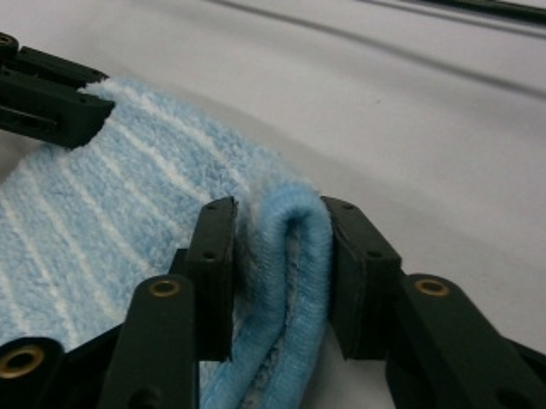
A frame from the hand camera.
**Question:** What's the camera's distance to point x=331, y=84? Answer in cm.
**Answer:** 14.1 cm.

**Question:** depth of point x=222, y=222
Answer in cm.
**Answer:** 8.1 cm.

**Question:** what is distance of point x=246, y=150 to the camera
Answer in cm.
**Answer:** 10.8 cm.

**Question:** Estimate the distance from the camera to point x=12, y=295. Answer in cm.
**Answer:** 10.5 cm.

